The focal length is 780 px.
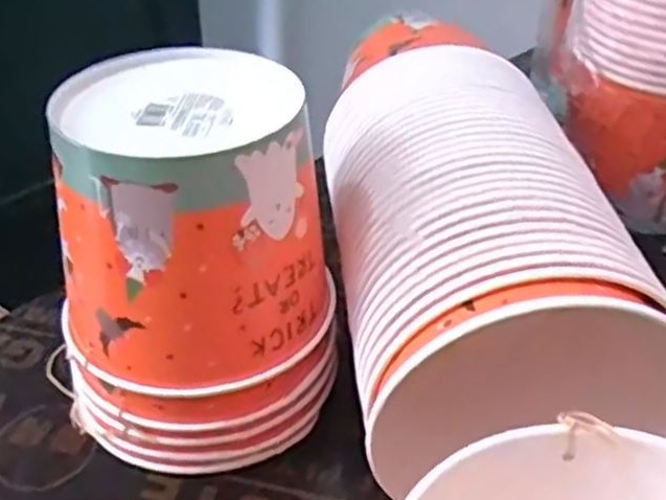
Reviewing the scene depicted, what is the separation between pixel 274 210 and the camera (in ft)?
1.286

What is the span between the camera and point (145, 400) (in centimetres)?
43.0

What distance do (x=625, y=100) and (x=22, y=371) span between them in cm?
47.5

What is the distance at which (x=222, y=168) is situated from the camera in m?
0.361

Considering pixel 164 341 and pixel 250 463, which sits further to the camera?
pixel 250 463

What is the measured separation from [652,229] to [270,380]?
1.264 ft

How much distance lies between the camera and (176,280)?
38.7 centimetres

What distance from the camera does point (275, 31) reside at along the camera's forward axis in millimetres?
1398

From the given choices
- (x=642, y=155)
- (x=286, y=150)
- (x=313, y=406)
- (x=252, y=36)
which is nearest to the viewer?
(x=286, y=150)

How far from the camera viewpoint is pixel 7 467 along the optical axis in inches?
18.48

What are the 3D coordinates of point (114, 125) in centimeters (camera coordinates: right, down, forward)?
(-11.2, -6.4, 39.7)

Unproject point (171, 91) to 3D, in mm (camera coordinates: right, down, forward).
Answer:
(-90, -88, 434)

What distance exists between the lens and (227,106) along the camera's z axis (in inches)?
16.76

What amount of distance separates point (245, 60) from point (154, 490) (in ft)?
0.832

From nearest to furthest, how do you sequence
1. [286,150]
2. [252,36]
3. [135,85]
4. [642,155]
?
[286,150]
[135,85]
[642,155]
[252,36]

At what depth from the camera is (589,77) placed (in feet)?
1.966

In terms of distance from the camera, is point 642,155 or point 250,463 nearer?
point 250,463

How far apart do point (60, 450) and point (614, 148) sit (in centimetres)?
46.7

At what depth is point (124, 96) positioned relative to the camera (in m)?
0.424

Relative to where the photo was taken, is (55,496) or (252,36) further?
(252,36)

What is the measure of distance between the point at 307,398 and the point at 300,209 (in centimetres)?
12.4

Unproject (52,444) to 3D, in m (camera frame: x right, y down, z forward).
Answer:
(-0.176, 0.122, 0.488)

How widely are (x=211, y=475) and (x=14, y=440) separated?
0.131m
